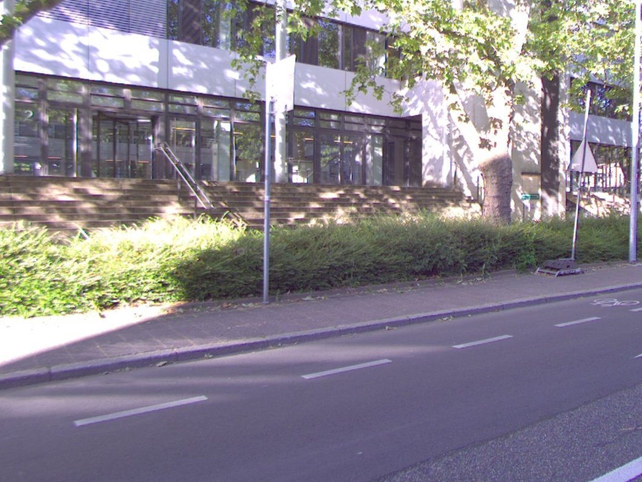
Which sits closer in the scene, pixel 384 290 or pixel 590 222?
pixel 384 290

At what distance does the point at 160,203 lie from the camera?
52.2 ft

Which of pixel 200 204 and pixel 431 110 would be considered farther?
pixel 431 110

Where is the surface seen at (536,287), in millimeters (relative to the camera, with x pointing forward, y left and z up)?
(10505, -4025, -846)

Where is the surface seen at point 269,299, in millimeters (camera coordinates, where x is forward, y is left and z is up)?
(9092, 743, -839)

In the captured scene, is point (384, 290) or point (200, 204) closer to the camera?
point (384, 290)

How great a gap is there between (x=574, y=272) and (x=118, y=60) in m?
16.1

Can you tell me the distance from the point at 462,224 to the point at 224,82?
43.0 feet

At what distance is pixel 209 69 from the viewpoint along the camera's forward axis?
21.9 m

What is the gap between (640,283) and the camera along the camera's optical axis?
11295mm

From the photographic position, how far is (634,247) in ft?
47.2

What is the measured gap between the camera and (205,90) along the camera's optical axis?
2185cm

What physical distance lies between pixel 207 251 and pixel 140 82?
44.1 feet

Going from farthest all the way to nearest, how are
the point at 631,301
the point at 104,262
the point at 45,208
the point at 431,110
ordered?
the point at 431,110 > the point at 45,208 > the point at 631,301 > the point at 104,262

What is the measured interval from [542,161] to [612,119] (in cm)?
1478

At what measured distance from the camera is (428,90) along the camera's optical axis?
978 inches

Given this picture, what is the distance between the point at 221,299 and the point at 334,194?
10.9 meters

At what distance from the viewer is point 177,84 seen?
21.3 meters

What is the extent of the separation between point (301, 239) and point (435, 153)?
15.4 m

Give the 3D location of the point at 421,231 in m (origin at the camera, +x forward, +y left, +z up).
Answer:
(11.25, -1.97, 0.18)

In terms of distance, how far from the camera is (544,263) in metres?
12.8

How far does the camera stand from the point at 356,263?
1031 cm

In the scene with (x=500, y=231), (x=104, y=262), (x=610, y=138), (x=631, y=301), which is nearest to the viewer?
(x=104, y=262)
